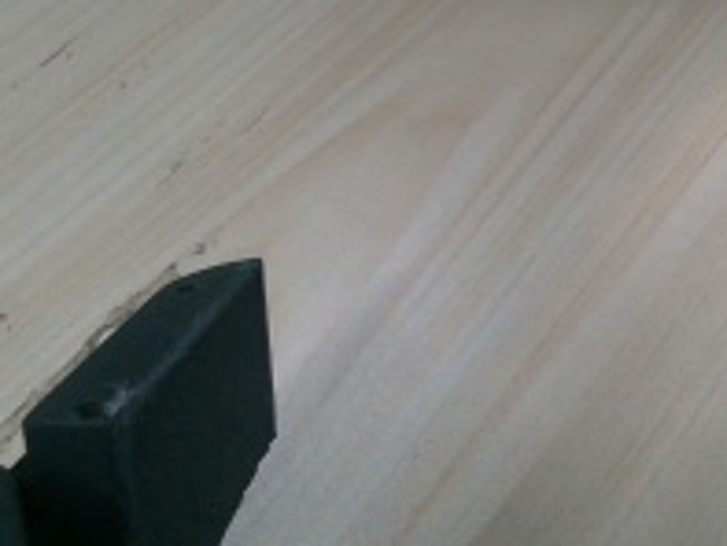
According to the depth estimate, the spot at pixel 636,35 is 17.8 centimeters from the camera.
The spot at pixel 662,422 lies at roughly 13.2 centimeters from the camera.
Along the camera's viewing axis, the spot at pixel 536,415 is 13.8 centimeters out.
